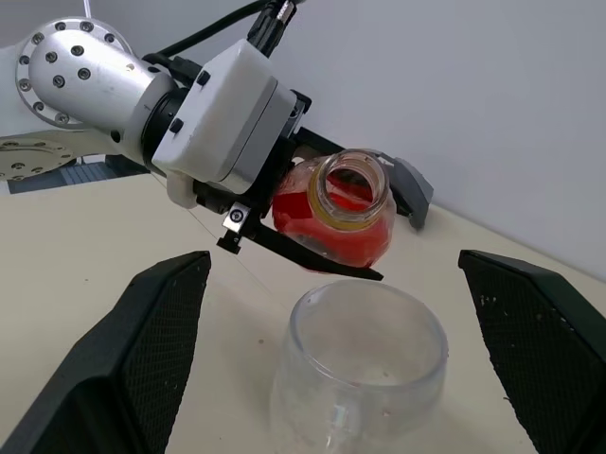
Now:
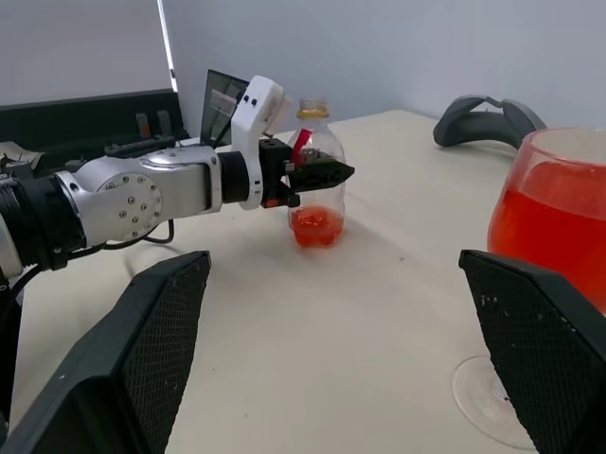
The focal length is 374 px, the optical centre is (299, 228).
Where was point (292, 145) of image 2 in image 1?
moved
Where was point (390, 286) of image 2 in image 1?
[241, 376]
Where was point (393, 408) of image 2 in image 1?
out of view
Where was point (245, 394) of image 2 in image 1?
out of view
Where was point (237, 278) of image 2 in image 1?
hidden
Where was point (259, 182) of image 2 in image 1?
moved
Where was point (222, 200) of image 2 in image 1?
moved
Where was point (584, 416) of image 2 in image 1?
on the gripper
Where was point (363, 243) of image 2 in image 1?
[227, 318]
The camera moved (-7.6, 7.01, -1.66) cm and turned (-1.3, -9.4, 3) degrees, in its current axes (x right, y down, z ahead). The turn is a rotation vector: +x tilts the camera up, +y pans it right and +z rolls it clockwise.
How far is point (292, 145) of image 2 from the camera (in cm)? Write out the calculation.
In image 1: it moved, so can't triangulate
Depth by eye ≈ 36.3 cm
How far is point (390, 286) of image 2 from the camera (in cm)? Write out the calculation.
In image 1: (241, 376)
Lens distortion: small
Without the rotation = (241, 376) rotated by (1.3, 9.4, -3) degrees = (310, 366)
Parallax in x = 310 - 390 = -80 px
Pixels from centre = 310 - 299 = 11 px
Depth = (focal length · move right - pixels from centre · move ahead) / parallax = (374 · (-7.6) - 11 · (-1.66)) / (-80) = (-2842.4 - (-18.26)) / (-80) = -2824.14 / (-80) = 35.3 cm
